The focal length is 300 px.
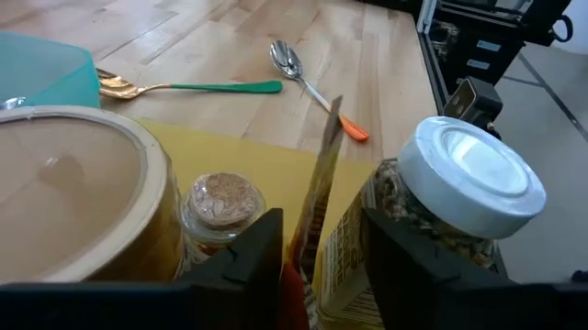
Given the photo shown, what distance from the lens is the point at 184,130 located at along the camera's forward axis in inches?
9.71

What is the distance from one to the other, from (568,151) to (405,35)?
2137 millimetres

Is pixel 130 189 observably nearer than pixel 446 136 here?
Yes

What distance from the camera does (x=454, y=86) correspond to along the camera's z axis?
67.9 cm

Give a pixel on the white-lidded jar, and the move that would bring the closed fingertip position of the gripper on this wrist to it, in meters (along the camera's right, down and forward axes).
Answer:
(459,198), offset (0.034, -0.011, -0.030)

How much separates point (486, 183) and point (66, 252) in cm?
10.1

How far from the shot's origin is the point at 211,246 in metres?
0.12

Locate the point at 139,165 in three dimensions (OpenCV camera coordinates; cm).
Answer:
(-3.8, -0.1, 7.2)

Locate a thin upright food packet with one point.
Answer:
(316, 198)

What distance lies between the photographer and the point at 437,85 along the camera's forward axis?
0.38m

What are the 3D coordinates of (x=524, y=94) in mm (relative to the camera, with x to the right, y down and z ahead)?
(1897, -608, 2452)

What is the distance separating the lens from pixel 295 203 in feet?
0.69

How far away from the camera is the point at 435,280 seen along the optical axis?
0.06 m

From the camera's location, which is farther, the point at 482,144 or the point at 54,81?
the point at 54,81

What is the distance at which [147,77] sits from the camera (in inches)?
11.59

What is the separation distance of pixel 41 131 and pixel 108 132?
15 millimetres

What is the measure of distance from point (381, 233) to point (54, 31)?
420mm

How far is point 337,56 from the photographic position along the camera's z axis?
1.309ft
